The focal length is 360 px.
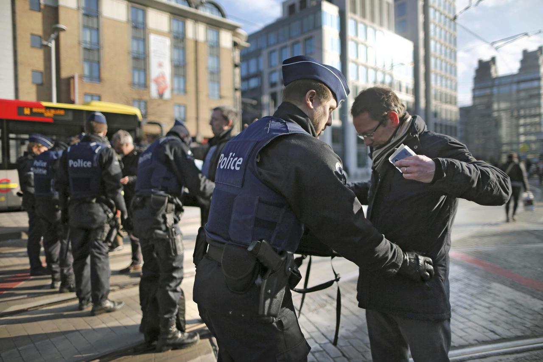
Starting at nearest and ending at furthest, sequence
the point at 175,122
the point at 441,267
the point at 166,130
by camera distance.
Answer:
the point at 441,267
the point at 175,122
the point at 166,130

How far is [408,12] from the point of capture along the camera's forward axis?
10.4 metres

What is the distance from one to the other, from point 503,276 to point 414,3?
24.3ft

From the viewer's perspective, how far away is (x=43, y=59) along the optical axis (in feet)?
86.5

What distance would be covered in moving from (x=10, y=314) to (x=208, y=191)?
2744 millimetres

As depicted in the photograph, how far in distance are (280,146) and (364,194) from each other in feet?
3.84

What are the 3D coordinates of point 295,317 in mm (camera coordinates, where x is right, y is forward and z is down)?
(105, 1626, 610)

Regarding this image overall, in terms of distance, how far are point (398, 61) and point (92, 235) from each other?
39.9 ft

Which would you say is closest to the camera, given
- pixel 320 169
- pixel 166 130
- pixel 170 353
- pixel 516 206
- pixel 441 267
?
pixel 320 169

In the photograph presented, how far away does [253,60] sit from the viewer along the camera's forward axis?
48969 millimetres

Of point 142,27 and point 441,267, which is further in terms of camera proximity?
point 142,27

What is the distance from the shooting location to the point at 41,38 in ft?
81.3

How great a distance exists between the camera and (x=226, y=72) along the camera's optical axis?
38156 millimetres

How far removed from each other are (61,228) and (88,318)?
1857 millimetres

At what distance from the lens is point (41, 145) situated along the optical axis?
19.6ft

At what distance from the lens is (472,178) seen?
1.69 meters

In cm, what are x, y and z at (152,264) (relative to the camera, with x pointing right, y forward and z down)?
(-105, 321, 74)

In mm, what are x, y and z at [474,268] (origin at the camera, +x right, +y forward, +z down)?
(3001, 5367, 1292)

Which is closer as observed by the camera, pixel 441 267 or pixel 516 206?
pixel 441 267

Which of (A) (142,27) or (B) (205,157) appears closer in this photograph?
(B) (205,157)

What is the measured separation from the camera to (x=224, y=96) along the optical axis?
38.0 meters

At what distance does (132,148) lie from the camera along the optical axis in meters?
5.80

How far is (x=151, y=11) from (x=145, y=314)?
3483cm
